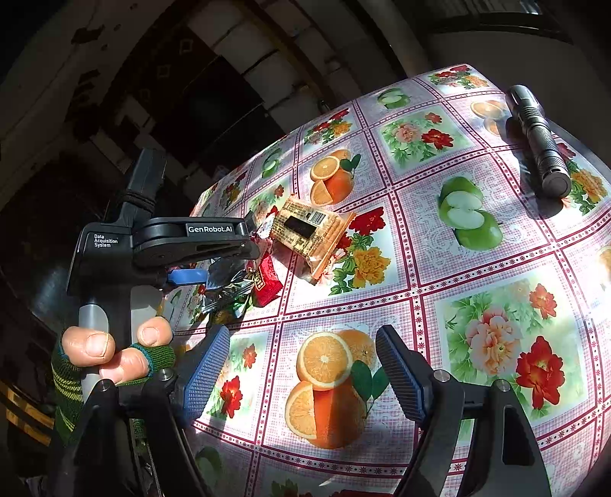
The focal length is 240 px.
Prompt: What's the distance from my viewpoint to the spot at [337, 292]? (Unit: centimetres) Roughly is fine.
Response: approx. 20 centimetres

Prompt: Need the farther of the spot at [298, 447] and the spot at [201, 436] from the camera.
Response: the spot at [201, 436]

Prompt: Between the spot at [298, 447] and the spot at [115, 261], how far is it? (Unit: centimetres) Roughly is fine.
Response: approx. 17 centimetres

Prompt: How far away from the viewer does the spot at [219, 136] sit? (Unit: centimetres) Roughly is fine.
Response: approx. 214 centimetres

